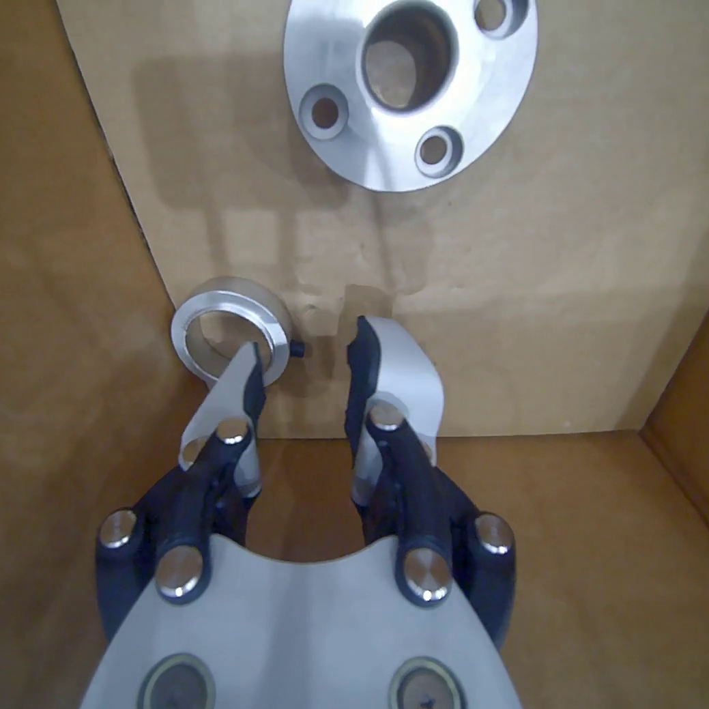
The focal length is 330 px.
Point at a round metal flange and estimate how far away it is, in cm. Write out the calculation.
Pixel: (484, 89)
Opposite edges: (288, 96), (523, 96)
Size in pixels = 523 − 288 = 235 px
Real size ≈ 5.3 cm
Distance from the camera = focal length × real size ÷ size in pixels = 330 × 5.3 ÷ 235 = 7.4 cm
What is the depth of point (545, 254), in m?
0.108
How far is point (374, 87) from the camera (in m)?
0.087
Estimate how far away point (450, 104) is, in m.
0.070
